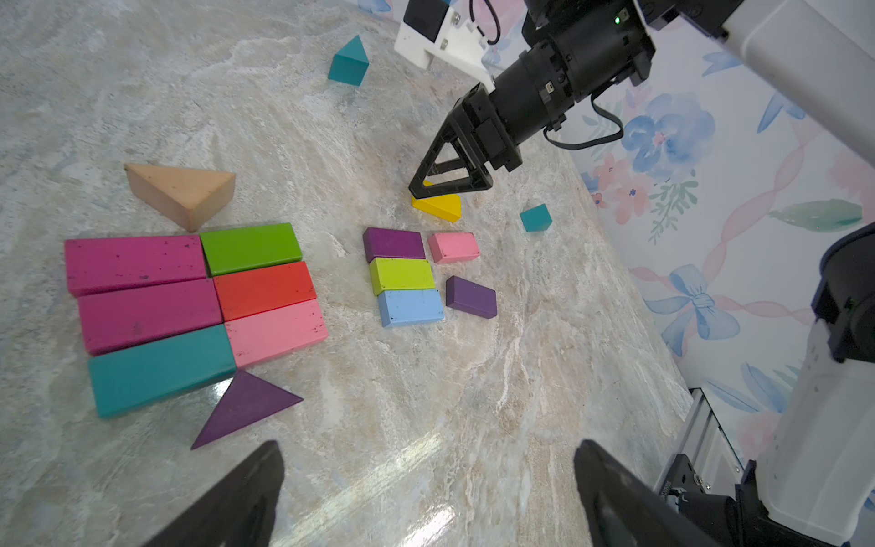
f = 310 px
Side to side, the width of the tan prism @ (182,192) is about 3.4cm.
Of the tan prism @ (182,192) and the teal prism @ (349,64), the one farther from the camera is the teal prism.
